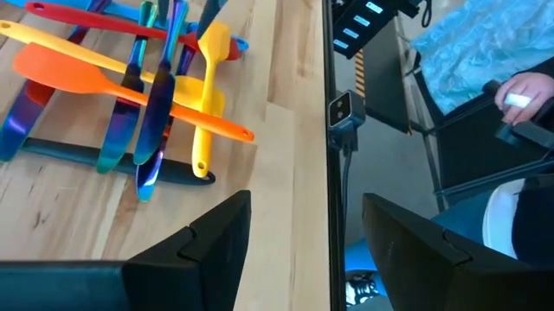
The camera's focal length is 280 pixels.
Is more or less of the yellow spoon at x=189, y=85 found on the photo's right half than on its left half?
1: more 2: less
2: less
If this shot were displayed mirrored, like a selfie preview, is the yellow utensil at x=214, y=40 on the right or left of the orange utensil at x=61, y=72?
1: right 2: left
2: left
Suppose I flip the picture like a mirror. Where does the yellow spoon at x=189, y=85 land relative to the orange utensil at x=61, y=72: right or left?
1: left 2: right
1: left
